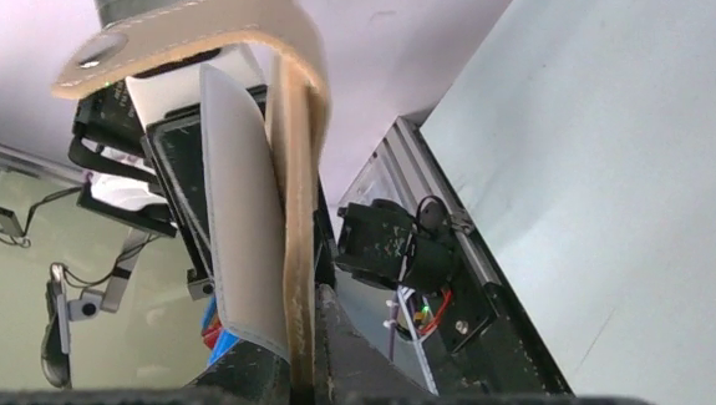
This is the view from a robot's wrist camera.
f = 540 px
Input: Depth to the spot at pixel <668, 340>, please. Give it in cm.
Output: 41.0 cm.
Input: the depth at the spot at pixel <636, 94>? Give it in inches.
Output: It's roughly 20.1 in from the lens.
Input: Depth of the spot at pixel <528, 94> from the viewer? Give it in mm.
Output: It's about 636 mm away.
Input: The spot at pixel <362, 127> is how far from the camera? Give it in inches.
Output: About 34.8 in from the camera.
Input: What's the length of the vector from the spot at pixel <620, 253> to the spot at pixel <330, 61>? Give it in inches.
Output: Straight line: 19.3 in.
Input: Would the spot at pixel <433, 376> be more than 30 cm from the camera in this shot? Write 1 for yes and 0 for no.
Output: 1
